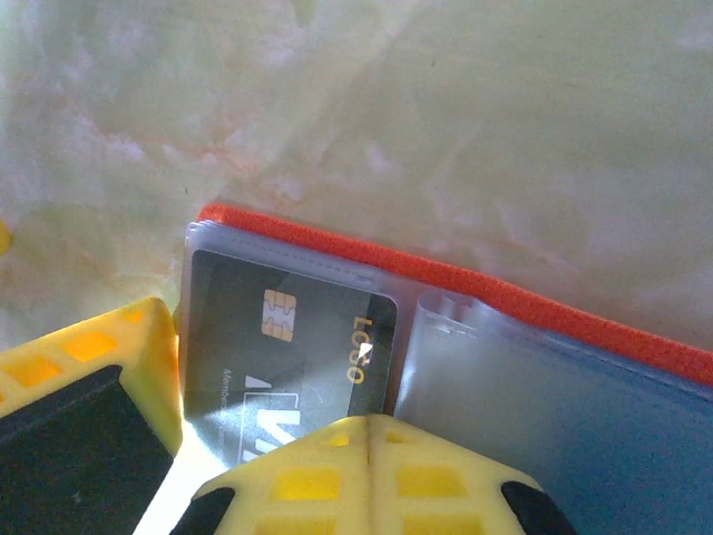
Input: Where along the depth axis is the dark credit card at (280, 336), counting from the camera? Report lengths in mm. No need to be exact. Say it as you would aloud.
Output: One hundred one millimetres.
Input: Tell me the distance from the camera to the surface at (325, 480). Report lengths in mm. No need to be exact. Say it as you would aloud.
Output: Seventy-one millimetres.
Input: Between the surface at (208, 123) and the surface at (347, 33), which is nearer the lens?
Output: The surface at (347, 33).
